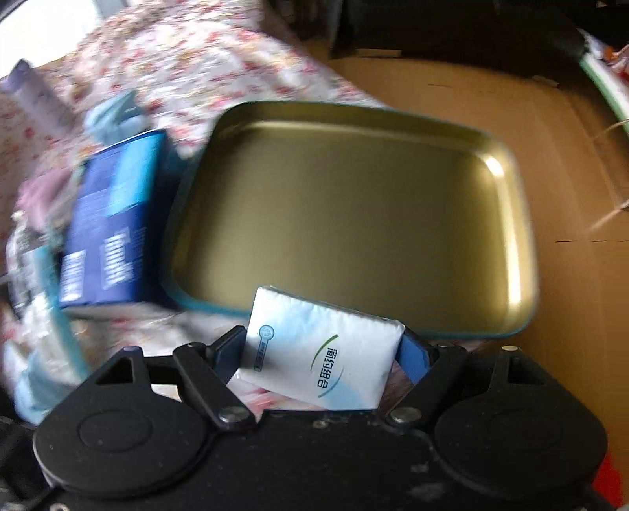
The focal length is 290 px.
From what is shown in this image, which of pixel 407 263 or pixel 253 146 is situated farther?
pixel 253 146

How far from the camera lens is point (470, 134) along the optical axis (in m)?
0.260

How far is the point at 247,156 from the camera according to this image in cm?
27.5

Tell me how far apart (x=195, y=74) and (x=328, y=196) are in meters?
0.281

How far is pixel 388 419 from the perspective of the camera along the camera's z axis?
55 mm

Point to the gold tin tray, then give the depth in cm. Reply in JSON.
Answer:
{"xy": [527, 244], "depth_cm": 22.6}

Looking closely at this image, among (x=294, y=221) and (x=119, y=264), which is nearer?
(x=119, y=264)

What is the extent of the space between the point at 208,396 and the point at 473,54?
3.899ft

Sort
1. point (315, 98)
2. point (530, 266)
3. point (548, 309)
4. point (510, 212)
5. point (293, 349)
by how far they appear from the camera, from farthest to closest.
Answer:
point (548, 309), point (315, 98), point (510, 212), point (530, 266), point (293, 349)

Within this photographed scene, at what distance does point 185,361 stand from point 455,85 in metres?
1.110

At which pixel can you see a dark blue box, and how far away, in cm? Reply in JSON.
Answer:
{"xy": [110, 224], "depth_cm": 18.7}

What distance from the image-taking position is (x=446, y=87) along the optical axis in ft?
2.681

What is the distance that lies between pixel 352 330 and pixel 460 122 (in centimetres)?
89.6

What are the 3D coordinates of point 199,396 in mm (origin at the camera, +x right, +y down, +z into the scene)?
(-30, 33, 61)

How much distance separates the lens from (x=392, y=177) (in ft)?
0.890

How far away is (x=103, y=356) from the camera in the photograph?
21.3 cm

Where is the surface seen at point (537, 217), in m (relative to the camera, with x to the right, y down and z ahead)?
(0.619, -0.124, 0.670)

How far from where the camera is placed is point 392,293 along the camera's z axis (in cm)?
23.9

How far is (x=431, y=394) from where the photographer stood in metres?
0.063
